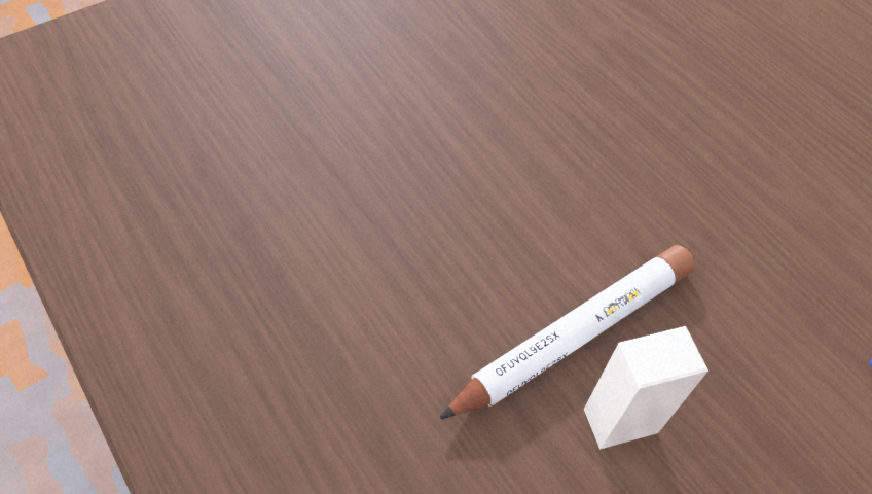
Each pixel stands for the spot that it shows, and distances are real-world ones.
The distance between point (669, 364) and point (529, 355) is 5.6 centimeters.
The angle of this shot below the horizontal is 56°.
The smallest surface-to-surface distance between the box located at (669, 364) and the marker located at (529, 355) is 1.7 centimeters.
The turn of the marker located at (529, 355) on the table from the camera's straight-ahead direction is 52°.
